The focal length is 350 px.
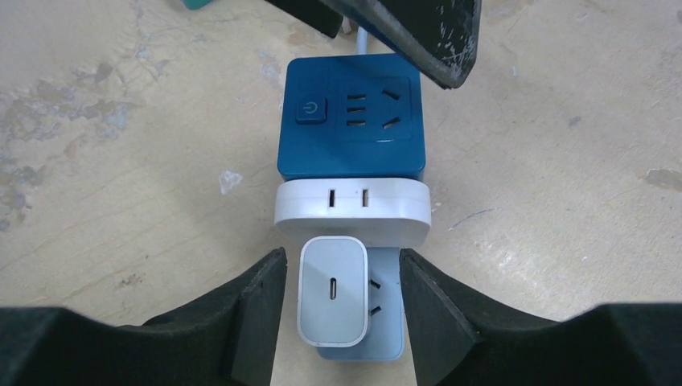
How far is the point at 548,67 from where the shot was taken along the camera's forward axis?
245 mm

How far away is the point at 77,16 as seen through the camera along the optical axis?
0.998 feet

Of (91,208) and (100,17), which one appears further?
(100,17)

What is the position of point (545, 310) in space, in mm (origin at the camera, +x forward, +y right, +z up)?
(191, 109, -62)

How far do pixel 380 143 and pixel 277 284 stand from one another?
6.6cm

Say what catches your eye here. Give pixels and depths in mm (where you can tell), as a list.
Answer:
- beige desk (121, 161): 249 mm
- white band (352, 211)
- light grey rectangular charger plug (332, 292): 135 mm

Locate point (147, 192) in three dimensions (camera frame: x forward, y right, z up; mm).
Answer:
(238, -137, 4)

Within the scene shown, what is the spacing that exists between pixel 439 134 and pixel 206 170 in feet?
0.527

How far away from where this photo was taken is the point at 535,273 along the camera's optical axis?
0.198 metres

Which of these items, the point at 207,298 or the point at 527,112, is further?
the point at 527,112

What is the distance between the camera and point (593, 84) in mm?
237

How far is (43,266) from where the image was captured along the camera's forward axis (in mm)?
226

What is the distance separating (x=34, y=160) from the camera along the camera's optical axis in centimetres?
25.5

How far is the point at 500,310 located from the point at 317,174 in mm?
81

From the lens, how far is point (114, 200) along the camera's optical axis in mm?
238

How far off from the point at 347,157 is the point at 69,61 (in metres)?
0.292

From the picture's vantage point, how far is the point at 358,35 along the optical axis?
262 millimetres

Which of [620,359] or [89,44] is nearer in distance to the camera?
[620,359]
